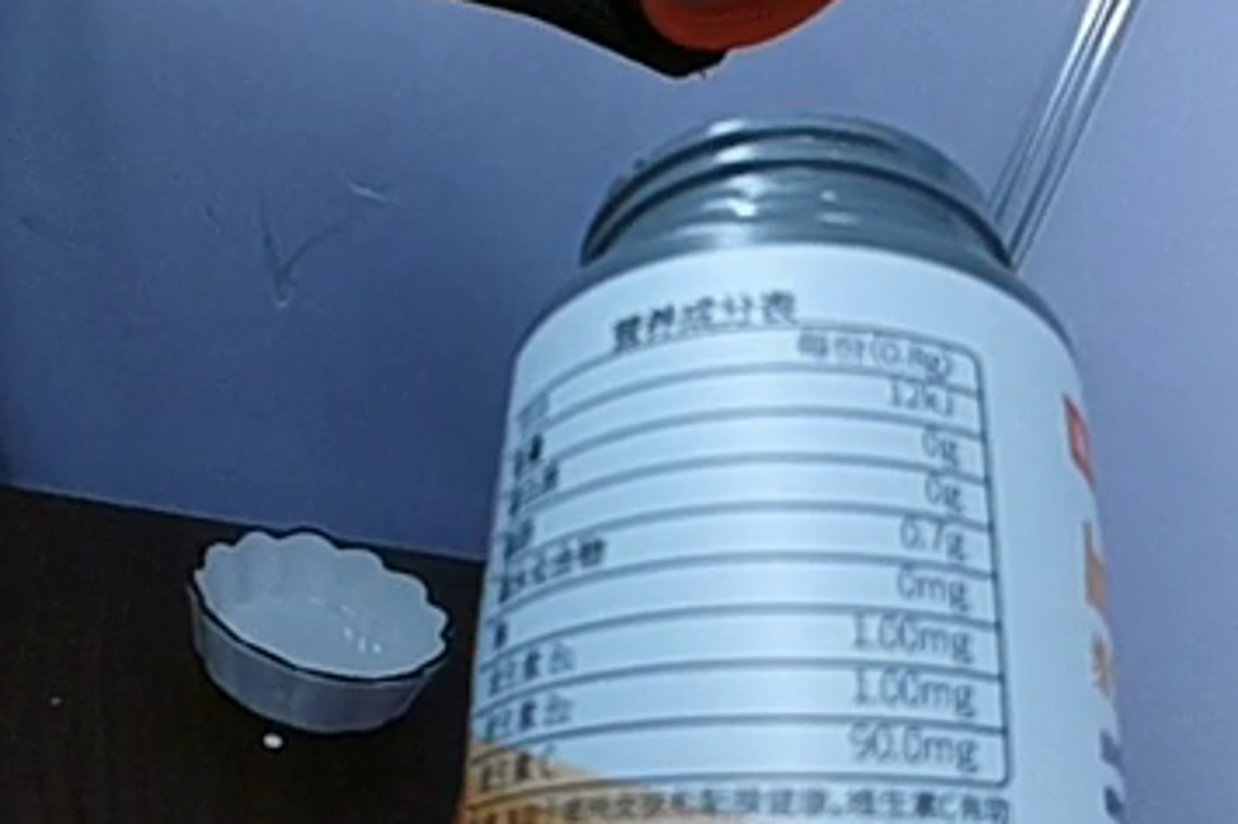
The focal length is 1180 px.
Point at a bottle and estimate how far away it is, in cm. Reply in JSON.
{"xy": [791, 756], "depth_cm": 6.8}
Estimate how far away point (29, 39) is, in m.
0.54
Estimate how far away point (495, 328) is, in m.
0.77
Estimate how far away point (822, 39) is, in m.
0.78
